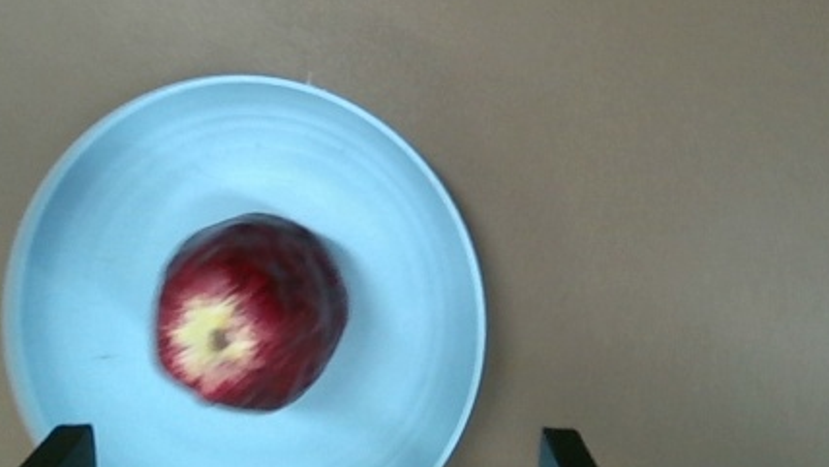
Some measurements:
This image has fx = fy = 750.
<question>If this photo were mirrored left to right, would the dark red apple end up on the left half?</question>
<answer>no</answer>
<question>If only the left half of the picture were kept, would the dark red apple be cropped out?</question>
<answer>no</answer>
